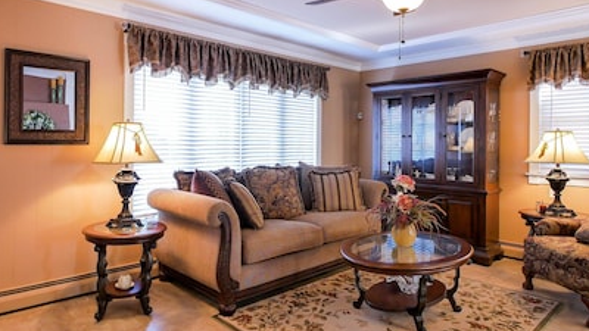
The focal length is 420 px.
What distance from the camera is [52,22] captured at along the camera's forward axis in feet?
9.80

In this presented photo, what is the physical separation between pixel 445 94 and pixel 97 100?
143 inches

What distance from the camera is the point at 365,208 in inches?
175

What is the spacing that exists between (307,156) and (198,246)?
8.18 feet

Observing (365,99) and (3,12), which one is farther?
(365,99)

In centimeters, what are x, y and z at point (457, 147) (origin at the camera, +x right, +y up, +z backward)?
(177, 21, -480)

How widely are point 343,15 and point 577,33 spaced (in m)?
2.34

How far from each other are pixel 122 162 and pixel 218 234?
87 cm

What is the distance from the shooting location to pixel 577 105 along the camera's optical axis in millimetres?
4404

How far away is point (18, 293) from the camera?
9.53 ft

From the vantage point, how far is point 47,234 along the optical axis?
10.0ft

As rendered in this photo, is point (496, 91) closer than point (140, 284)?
No

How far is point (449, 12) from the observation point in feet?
12.8

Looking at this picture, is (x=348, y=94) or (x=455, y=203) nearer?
(x=455, y=203)

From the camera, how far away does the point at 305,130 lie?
17.5 ft

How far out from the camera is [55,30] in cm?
301

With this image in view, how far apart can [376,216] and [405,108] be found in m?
1.96

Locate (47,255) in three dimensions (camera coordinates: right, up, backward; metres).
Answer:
(-1.89, -0.69, -3.06)

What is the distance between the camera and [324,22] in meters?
4.13

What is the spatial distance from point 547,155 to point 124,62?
3.85 meters

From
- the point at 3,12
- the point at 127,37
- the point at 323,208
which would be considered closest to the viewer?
the point at 3,12

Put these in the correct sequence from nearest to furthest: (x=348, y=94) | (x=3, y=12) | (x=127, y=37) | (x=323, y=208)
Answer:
(x=3, y=12)
(x=127, y=37)
(x=323, y=208)
(x=348, y=94)

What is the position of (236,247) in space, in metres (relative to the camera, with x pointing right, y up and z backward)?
(-0.43, -0.59, -3.00)
